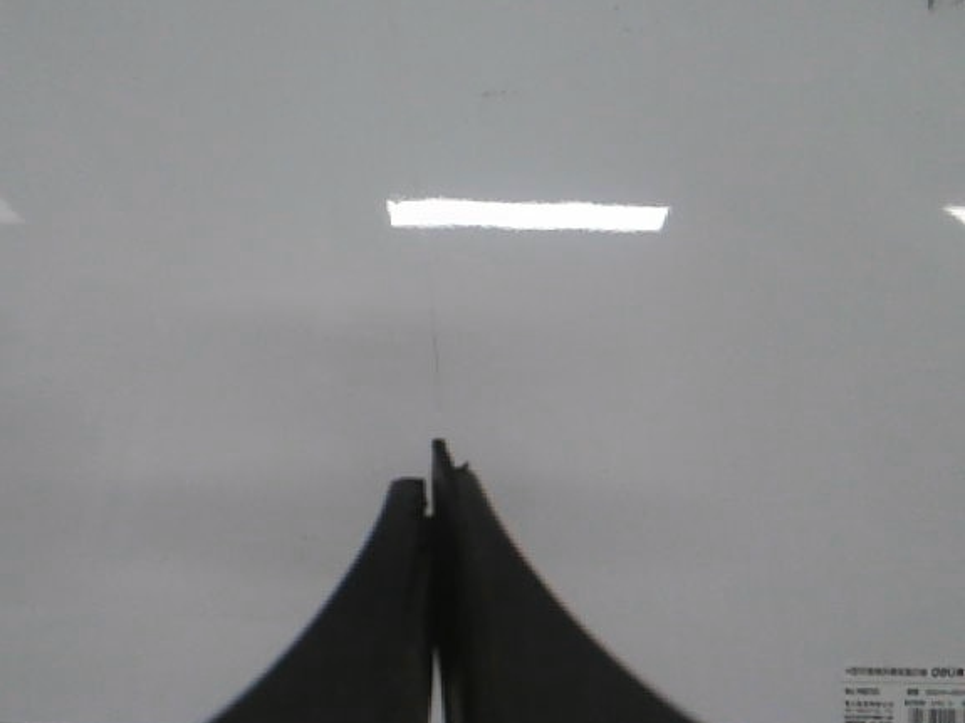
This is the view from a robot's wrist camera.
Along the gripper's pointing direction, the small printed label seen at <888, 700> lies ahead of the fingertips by 15 cm.
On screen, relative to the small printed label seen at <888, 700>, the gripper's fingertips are higher.
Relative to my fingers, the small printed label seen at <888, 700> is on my right.
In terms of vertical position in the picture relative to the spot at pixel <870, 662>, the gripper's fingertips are further up.
